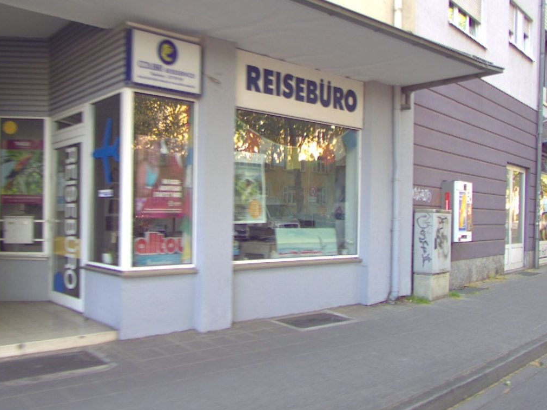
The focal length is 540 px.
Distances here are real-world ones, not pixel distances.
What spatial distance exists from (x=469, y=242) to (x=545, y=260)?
5.91 metres

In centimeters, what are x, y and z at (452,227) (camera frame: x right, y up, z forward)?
(286, -35, 917)

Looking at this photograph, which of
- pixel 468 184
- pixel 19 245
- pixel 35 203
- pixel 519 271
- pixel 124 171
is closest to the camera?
pixel 124 171

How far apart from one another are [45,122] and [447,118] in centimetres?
670

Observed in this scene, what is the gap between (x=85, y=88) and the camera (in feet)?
19.9

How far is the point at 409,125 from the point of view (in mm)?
8574

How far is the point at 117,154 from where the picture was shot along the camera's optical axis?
216 inches

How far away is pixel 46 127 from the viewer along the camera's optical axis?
685 centimetres

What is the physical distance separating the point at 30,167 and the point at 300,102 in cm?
368

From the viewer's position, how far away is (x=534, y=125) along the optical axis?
558 inches

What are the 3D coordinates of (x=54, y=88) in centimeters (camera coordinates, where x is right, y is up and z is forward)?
(-286, 147, 677)

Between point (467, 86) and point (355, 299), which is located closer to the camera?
point (355, 299)

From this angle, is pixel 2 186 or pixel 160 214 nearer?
pixel 160 214

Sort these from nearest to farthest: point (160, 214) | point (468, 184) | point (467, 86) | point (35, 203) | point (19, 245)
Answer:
point (160, 214)
point (35, 203)
point (19, 245)
point (468, 184)
point (467, 86)

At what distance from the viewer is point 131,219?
17.7 ft

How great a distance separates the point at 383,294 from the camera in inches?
320

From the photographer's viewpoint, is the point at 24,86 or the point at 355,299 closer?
the point at 24,86

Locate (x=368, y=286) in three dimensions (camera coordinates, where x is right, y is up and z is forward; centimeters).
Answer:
(133, -114, 796)

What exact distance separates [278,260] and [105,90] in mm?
2886

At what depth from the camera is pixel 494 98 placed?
11912 mm

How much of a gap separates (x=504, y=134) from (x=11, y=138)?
10.2 meters

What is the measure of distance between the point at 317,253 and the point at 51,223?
11.8ft

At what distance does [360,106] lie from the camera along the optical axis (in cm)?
797
